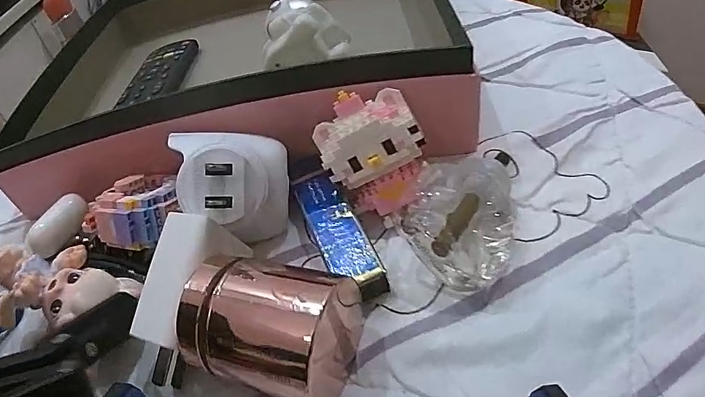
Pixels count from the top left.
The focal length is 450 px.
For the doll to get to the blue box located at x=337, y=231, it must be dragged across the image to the right.
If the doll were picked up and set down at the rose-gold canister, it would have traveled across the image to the right.
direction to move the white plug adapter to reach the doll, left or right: left
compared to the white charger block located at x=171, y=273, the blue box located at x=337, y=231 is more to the right in this shot.
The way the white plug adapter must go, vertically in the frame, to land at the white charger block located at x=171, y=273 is down.
